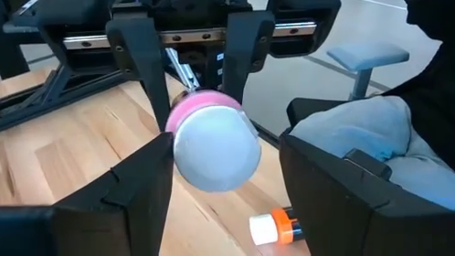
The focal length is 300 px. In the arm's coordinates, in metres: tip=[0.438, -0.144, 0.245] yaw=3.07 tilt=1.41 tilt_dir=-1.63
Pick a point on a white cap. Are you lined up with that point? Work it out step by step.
White cap: at (262, 223)
Spot straight below the gripper: (228, 145)
Error right in the image ≈ 0.035 m
Error up in the image ≈ 0.110 m (measured in the arm's xy plane; from this camera angle, the point appears below the landing spot)
Image right, in the arm's axes = (cos(yaw), sin(yaw)) = (cos(3.07), sin(3.07)) = (-0.997, 0.072)
Image up, in the arm's axes = (-sin(yaw), cos(yaw)) = (-0.072, -0.997)
Move = error right × image right + error up × image up = 0.035 × (-0.997, 0.072) + 0.110 × (-0.072, -0.997) = (-0.043, -0.107) m
Target = tip + move = (0.438, -0.144) + (-0.043, -0.107) = (0.395, -0.251) m
Length of the move = √((-0.043)² + (-0.107)²) = 0.115 m
Lined up (within 0.02 m)? 0.115 ≥ 0.02, so no
